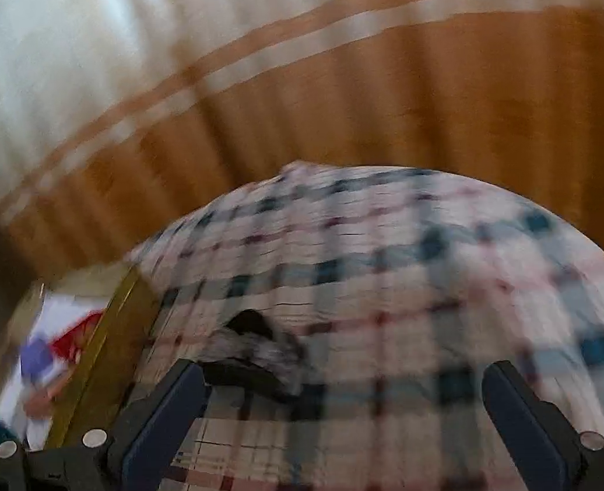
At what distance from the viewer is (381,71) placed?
0.42m

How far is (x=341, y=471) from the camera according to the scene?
0.15 metres

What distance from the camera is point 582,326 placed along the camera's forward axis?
0.14 m

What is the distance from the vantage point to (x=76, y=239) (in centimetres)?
79.2

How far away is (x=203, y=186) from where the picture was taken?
25.79 inches

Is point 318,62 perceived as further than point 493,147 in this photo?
No

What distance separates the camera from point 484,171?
539 mm

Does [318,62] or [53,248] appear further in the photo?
[53,248]

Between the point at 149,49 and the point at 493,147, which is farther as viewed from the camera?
the point at 493,147

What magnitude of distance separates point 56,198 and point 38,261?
0.31 meters

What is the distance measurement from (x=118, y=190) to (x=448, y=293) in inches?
29.17

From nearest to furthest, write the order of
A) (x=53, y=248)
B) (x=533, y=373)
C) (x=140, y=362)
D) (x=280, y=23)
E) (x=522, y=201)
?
(x=533, y=373) < (x=522, y=201) < (x=140, y=362) < (x=280, y=23) < (x=53, y=248)

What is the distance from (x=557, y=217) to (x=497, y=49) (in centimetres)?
37.6

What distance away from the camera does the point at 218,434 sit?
0.19 m

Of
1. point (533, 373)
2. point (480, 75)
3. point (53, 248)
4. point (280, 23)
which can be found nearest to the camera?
point (533, 373)

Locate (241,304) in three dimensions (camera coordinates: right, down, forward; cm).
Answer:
(-4.9, 4.6, 28.2)

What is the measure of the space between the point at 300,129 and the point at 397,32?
0.673 ft

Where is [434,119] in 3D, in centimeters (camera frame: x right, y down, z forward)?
(19.3, -19.1, 48.6)

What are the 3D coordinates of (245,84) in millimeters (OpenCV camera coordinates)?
(-91, -244, 505)

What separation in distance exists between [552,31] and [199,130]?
60.8 centimetres

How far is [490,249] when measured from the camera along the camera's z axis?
21.4 centimetres

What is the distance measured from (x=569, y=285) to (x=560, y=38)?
0.51 metres

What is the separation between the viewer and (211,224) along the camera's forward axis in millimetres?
392
